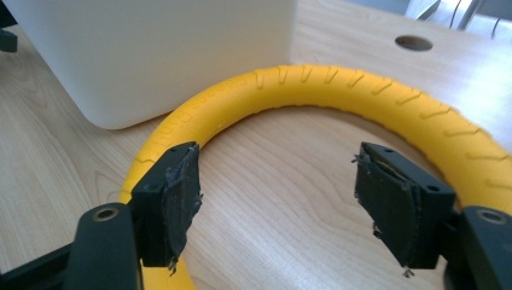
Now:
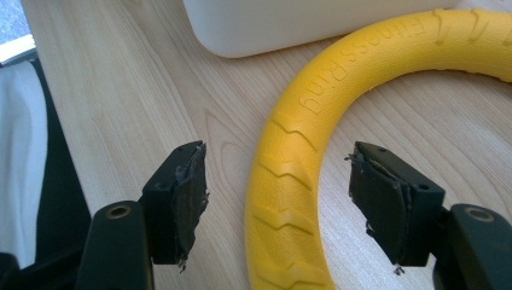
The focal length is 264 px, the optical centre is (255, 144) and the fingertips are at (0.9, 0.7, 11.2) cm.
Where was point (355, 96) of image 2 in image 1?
[206, 132]
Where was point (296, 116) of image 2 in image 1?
[150, 150]
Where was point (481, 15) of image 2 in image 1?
[282, 68]
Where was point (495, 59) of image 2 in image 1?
[305, 93]
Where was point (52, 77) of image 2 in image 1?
out of view
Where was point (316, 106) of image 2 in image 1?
[167, 141]
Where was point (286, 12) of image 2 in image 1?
[147, 87]
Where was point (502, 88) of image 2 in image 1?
[324, 112]
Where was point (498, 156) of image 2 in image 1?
[331, 159]
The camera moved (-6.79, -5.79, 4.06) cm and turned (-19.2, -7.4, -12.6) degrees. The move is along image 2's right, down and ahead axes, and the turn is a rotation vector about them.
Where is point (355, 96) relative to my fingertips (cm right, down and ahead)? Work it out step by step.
In image 1: (206, 132)
Lens distortion: small
With the camera's turn undone = (206, 132) rotated by (19.2, 7.4, 12.6) degrees = (252, 32)
Parallax in x = 252 - 355 = -103 px
Pixels from centre = 252 - 255 = -3 px
Depth = (focal length · move right - pixels from centre · move ahead) / parallax = (264 · (-6.79) - (-3) · 4.06) / (-103) = (-1792.56 - (-12.18)) / (-103) = -1780.38 / (-103) = 17.3 cm
Right of the camera = (x - centre x) · depth / focal length = (355 - 255) · 17.3 / 264 = 6.6 cm
Down from the camera = (y - centre y) · depth / focal length = (96 - 144) · 17.3 / 264 = -3.1 cm
From the fingertips = (right, down, depth) - fingertips = (6.6, -3.1, 17.3) - (0.9, 0.7, 11.2) = (5.7, -3.8, 6.1) cm
Would closing now pinch that exact spot? no
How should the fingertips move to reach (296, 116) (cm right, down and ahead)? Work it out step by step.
In image 1: (150, 150)
Lens distortion: small
With the camera's turn undone = (150, 150) rotated by (19.2, 7.4, 12.6) degrees = (194, 41)
Parallax in x = 194 - 296 = -102 px
Pixels from centre = 194 - 255 = -61 px
Depth = (focal length · move right - pixels from centre · move ahead) / parallax = (264 · (-6.79) - (-61) · 4.06) / (-102) = (-1792.56 - (-247.66)) / (-102) = -1544.9 / (-102) = 15.1 cm
Right of the camera = (x - centre x) · depth / focal length = (296 - 255) · 15.1 / 264 = 2.3 cm
Down from the camera = (y - centre y) · depth / focal length = (116 - 144) · 15.1 / 264 = -1.6 cm
From the fingertips = (right, down, depth) - fingertips = (2.3, -1.6, 15.1) - (0.9, 0.7, 11.2) = (1.4, -2.3, 3.9) cm
Would closing now pinch that exact spot? no
